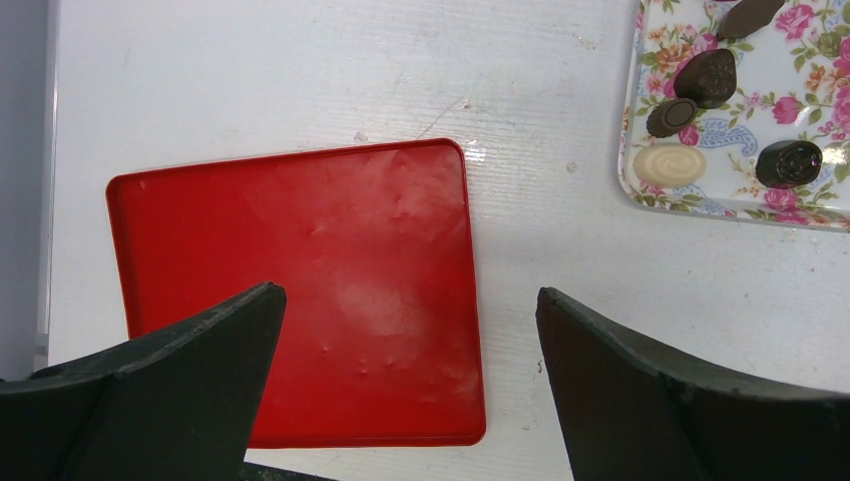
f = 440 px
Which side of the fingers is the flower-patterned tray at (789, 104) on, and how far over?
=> 8.6 inches right
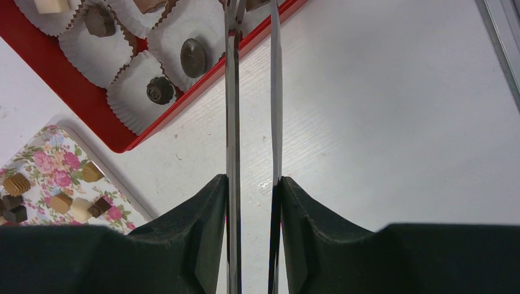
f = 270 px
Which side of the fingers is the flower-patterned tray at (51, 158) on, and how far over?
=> 11.1 inches left
